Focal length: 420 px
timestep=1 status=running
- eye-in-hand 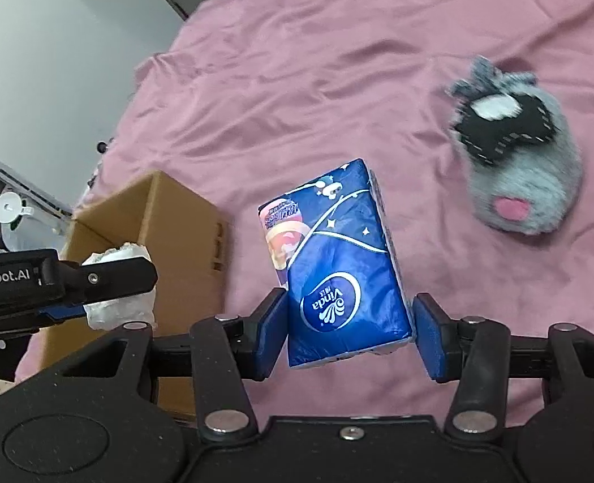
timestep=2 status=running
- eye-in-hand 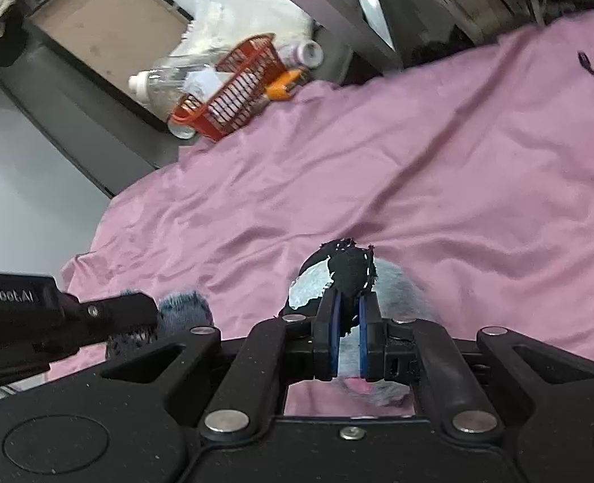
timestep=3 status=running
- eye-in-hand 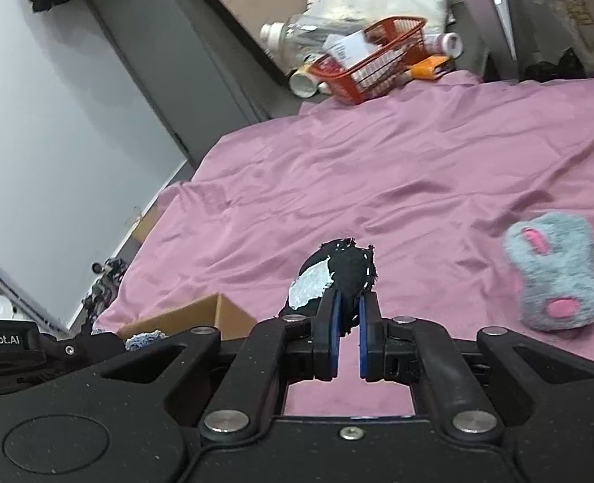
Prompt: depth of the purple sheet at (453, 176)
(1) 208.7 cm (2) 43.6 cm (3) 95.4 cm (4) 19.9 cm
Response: 2

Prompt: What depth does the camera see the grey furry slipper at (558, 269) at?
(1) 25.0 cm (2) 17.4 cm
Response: 1

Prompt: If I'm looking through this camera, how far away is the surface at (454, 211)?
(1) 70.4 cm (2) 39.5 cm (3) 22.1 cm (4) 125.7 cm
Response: 2

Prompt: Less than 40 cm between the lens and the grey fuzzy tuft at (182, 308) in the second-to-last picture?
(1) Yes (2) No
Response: 1

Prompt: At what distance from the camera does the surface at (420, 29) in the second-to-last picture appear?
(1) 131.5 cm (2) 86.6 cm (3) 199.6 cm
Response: 2

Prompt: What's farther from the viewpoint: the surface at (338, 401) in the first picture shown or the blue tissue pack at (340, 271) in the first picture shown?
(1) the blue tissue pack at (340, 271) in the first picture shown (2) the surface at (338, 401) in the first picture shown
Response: 2

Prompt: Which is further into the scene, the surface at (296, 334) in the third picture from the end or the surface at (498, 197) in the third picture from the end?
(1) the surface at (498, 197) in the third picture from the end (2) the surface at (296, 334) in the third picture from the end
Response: 1

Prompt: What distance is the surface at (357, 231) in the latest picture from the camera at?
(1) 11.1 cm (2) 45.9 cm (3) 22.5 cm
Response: 2

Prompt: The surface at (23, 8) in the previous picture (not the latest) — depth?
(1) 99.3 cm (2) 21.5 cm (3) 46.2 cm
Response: 1

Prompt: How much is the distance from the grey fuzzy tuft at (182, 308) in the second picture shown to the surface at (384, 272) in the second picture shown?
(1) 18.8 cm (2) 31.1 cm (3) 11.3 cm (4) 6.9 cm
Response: 3

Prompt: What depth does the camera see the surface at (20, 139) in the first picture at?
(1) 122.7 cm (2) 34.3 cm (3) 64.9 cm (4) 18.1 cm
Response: 1

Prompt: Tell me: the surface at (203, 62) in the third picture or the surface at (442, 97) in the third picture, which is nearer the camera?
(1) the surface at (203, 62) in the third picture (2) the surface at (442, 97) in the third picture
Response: 2

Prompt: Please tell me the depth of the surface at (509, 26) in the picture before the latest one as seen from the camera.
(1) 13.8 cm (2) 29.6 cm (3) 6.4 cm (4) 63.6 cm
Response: 4

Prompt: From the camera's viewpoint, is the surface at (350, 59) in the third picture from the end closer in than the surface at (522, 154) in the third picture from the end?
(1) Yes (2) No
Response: 2

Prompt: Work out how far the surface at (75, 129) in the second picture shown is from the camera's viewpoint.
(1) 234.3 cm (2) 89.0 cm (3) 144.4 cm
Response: 3

